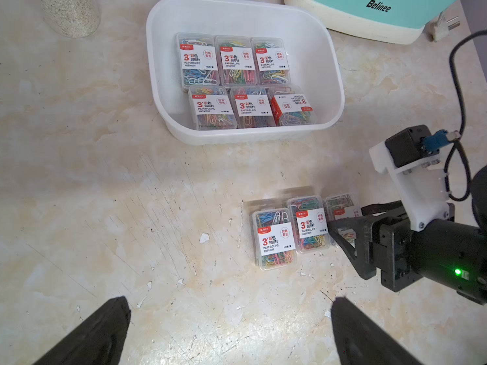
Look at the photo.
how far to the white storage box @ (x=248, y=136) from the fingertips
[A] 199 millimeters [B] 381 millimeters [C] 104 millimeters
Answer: [A] 199 millimeters
